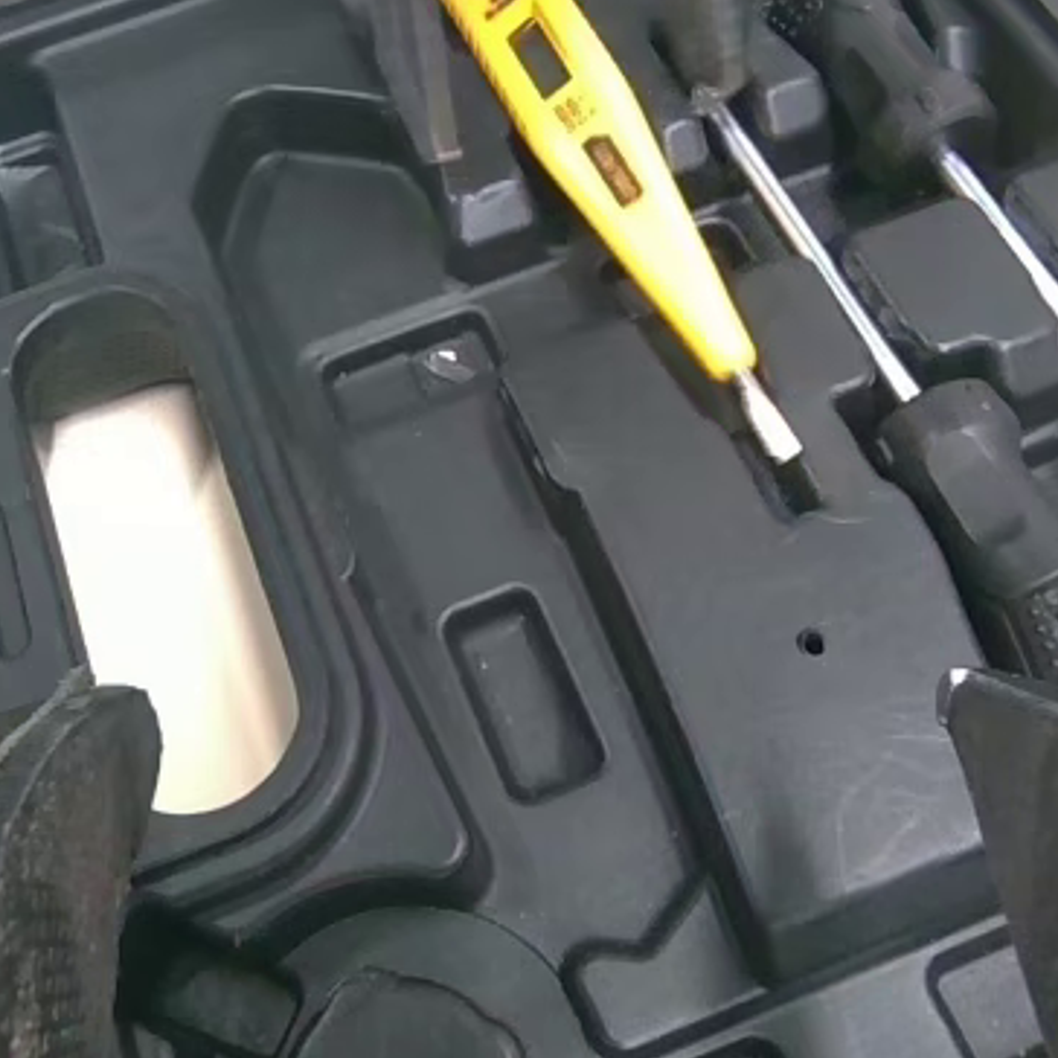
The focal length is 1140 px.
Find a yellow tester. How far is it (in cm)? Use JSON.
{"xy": [568, 97], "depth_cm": 17.0}
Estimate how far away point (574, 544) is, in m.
0.16
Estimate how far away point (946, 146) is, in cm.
17.6
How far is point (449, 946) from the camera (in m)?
0.14
